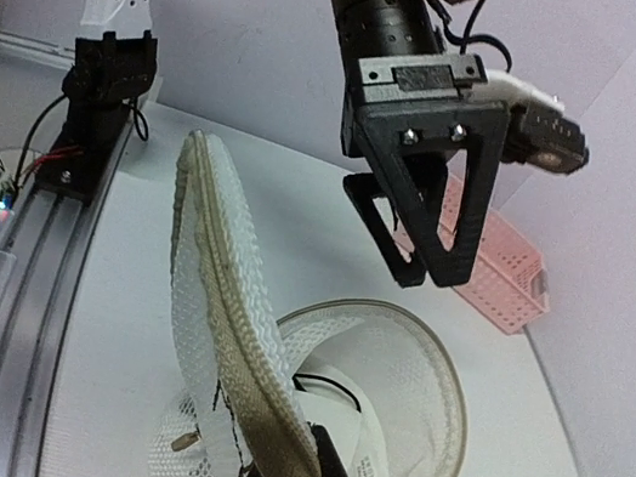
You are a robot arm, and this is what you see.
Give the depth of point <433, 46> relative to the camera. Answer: Around 0.202 m
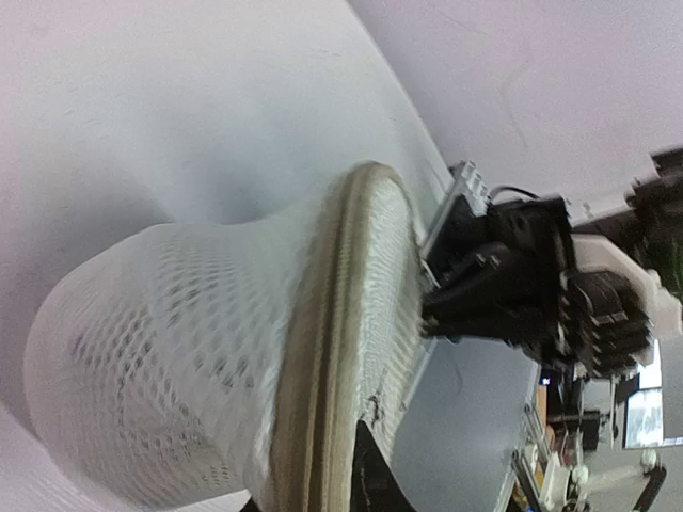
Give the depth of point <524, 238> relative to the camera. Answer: Around 0.179 m
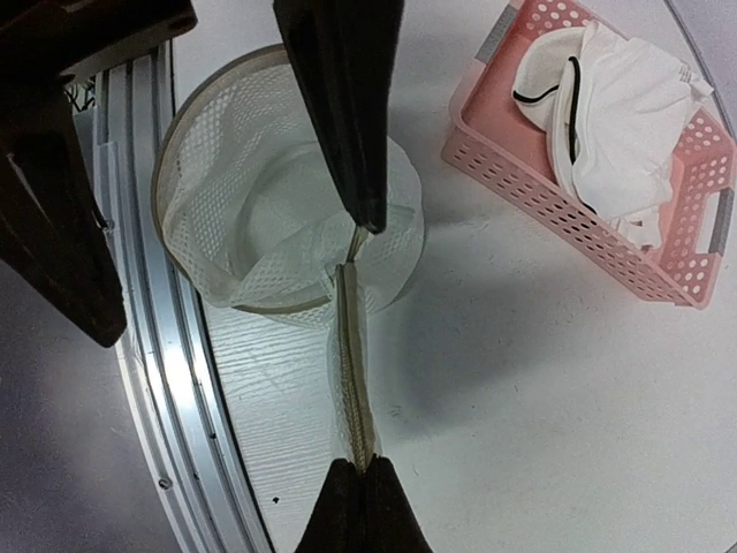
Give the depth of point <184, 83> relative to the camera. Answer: Around 0.335 m
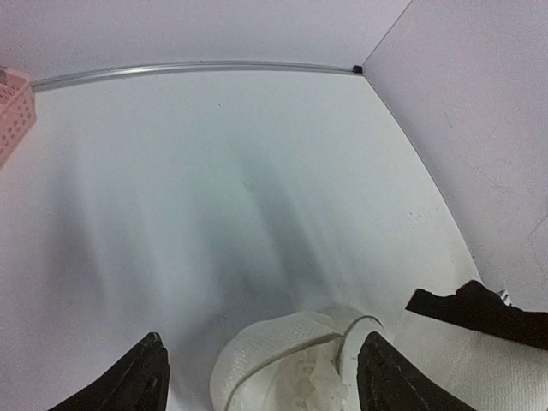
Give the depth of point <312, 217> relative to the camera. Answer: Around 0.457 m
